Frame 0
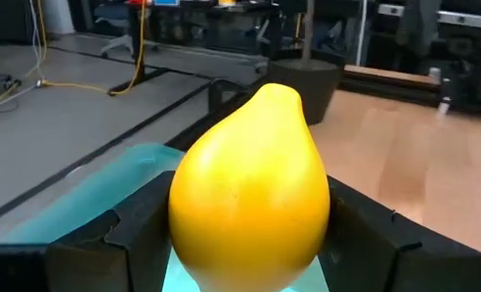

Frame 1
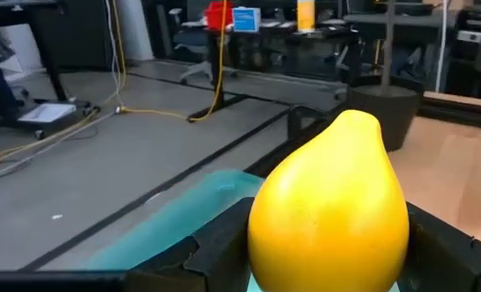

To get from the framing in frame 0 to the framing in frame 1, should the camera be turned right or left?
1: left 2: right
1

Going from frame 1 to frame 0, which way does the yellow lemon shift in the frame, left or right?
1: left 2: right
1

